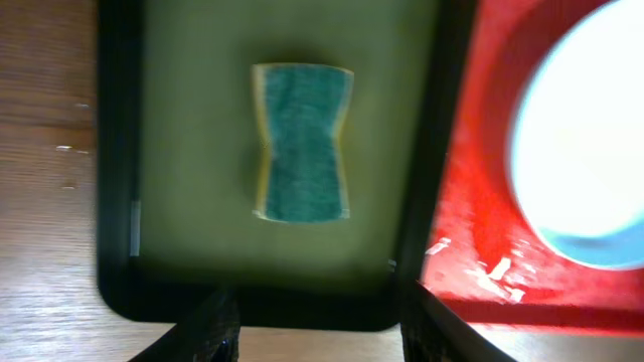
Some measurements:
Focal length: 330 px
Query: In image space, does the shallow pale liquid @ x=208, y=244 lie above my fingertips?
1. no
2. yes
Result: 2
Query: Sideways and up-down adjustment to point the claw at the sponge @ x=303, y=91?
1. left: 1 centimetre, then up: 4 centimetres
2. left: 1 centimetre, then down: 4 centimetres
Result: 1
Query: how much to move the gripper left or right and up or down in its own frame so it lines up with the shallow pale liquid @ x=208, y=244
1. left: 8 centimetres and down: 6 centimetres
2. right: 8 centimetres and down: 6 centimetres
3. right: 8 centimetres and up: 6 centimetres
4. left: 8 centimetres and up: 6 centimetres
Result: 1
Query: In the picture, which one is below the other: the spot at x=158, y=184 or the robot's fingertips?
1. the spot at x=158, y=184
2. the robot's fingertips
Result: 2
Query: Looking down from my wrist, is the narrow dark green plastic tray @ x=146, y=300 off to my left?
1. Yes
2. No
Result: 1
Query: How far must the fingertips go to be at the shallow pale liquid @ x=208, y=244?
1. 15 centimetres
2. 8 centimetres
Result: 1
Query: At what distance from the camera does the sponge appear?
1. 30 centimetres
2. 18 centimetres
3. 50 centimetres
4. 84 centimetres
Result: 2
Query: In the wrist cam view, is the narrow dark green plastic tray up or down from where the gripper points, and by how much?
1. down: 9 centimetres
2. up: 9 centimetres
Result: 1
